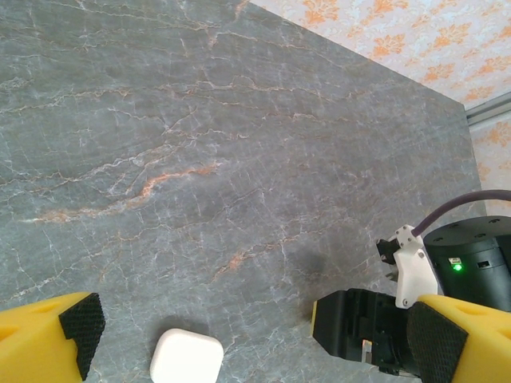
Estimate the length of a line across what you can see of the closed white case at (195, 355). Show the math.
Actual size ≈ 6.0 cm
Edges: (152, 355), (223, 355)
Apparent size = 223 - 152 = 71 px
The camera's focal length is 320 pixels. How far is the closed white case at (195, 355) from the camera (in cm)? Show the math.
Depth = focal length * actual size / apparent size = 320 * 6.0 / 71 = 27.0 cm
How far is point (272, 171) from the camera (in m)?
0.373
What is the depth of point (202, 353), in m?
0.266
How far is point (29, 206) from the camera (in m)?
0.245
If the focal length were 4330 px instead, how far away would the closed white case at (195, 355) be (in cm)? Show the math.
Depth = focal length * actual size / apparent size = 4330 * 6.0 / 71 = 365.9 cm
